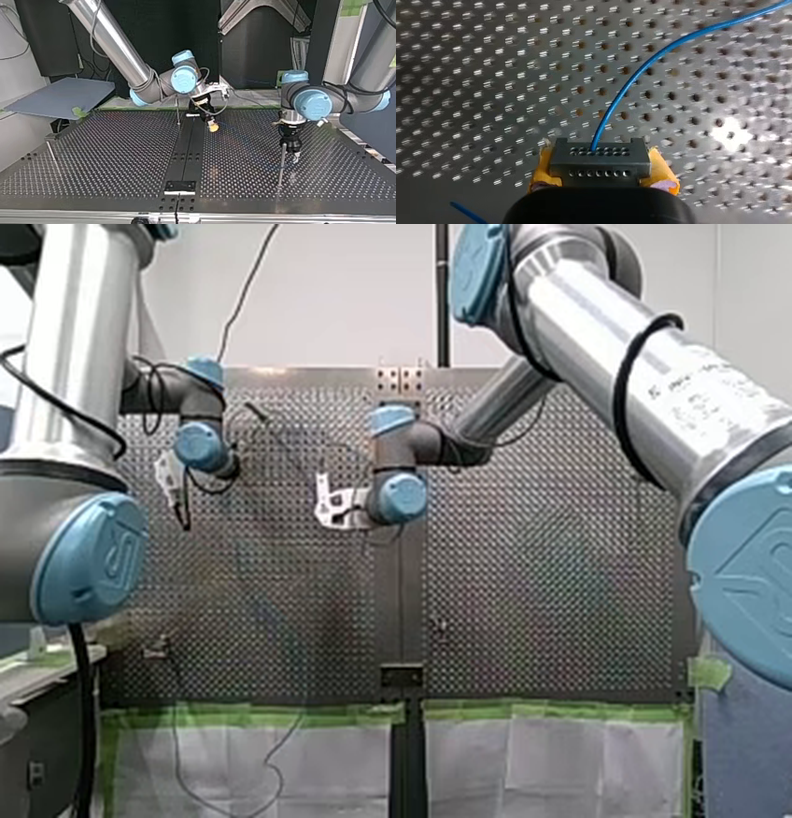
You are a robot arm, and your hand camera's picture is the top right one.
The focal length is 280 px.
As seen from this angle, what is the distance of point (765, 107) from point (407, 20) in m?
0.325

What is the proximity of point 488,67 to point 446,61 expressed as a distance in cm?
4.1

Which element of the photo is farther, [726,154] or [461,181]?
[461,181]

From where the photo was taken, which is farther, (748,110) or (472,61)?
(472,61)

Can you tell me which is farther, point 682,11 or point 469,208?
point 469,208

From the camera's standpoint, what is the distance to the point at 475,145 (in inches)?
10.25

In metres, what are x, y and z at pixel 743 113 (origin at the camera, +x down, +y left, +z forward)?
(-0.005, -0.124, 0.235)

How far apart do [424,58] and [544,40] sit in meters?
0.114

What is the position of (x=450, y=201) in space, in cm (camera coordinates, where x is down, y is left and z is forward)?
(7.7, 13.6, 26.6)

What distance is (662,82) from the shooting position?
0.787 ft

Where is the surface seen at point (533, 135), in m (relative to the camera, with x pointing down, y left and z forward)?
(0.014, 0.056, 0.254)

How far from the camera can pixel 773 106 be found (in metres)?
0.232

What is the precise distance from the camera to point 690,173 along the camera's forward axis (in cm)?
24.2

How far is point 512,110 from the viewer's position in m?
0.255

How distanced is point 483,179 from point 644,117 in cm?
15.9

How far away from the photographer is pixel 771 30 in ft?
0.752

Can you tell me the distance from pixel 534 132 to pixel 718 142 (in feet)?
0.525

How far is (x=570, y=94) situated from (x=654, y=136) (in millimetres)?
82

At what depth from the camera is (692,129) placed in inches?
9.44

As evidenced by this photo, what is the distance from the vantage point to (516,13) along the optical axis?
0.817 ft

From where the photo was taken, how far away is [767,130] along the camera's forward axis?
0.234 metres
